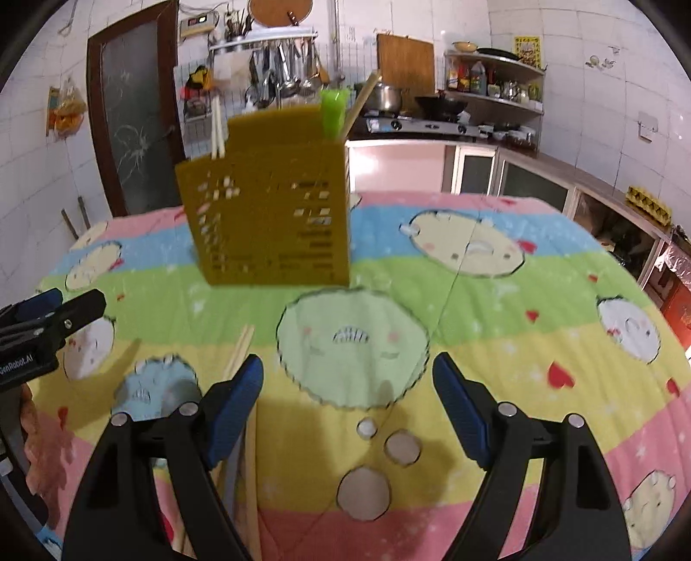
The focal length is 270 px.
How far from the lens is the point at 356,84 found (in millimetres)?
1051

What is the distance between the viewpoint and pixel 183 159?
122.1 centimetres

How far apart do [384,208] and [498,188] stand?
1342 millimetres

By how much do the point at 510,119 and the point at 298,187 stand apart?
2117mm

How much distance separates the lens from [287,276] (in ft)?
0.793

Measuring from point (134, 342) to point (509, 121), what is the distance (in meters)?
2.297

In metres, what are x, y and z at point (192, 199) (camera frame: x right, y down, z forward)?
(-0.137, -0.074, 0.200)

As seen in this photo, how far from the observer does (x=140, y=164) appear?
3.688 feet

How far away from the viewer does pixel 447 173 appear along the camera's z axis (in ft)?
4.154

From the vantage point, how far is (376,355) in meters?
0.180

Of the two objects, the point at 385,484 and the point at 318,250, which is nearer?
the point at 385,484

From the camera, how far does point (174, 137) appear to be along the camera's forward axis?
1.119 meters

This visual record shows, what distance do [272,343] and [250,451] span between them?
84 millimetres

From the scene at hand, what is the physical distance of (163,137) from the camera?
1094 mm

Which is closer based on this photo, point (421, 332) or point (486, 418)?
point (486, 418)

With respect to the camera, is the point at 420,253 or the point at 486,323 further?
the point at 420,253

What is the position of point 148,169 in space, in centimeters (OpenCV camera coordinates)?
(-119.6, -68.7, 116.5)

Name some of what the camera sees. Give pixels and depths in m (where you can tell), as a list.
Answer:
- dark door [130,121]
- colourful striped cloth [497,302]: 0.208 m
- green utensil handle [334,113]: 0.163 m
